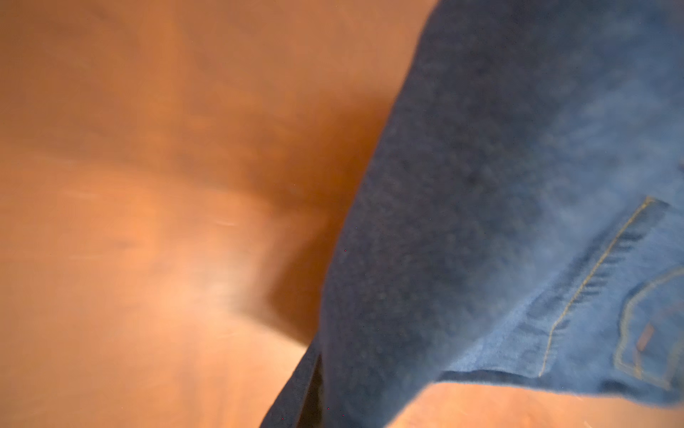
Operator: How far from the camera would you say the surface at (x=174, y=16) is?
1. 10.6 centimeters
2. 16.0 centimeters
3. 36.1 centimeters
4. 24.0 centimeters
Robot: 1
Operator: Checking: how far is the surface at (x=279, y=18) from my camera right now?
1. 5.5 centimeters
2. 24.8 centimeters
3. 2.6 centimeters
4. 11.7 centimeters
Robot: 4
Operator: How much distance separates the camera from the surface at (x=169, y=374)?
1. 125.4 centimeters
2. 62.2 centimeters
3. 30.8 centimeters
4. 15.3 centimeters
Robot: 4
Operator: How far are the surface at (x=253, y=370) and the surface at (x=174, y=16) from each other?
1. 19.4 centimeters
2. 27.2 centimeters
Robot: 1
Operator: Depth-wise, which is further back, the surface at (x=253, y=370) or the surface at (x=168, y=28)?
1. the surface at (x=253, y=370)
2. the surface at (x=168, y=28)
Robot: 1
Operator: At what distance from the camera does the surface at (x=217, y=107) appear?
1. 7.9 centimeters
2. 27.6 centimeters
3. 18.2 centimeters
4. 12.0 centimeters
Robot: 4
Operator: For this image, determine the depth of the surface at (x=125, y=179).
1. 11.8 centimeters
2. 8.4 centimeters
Robot: 1
Operator: Roughly how far is the surface at (x=279, y=18) from the surface at (x=169, y=374) in the actual scene?
1. 67.4 centimeters
2. 122.6 centimeters
3. 20.3 centimeters
4. 37.0 centimeters
Robot: 3
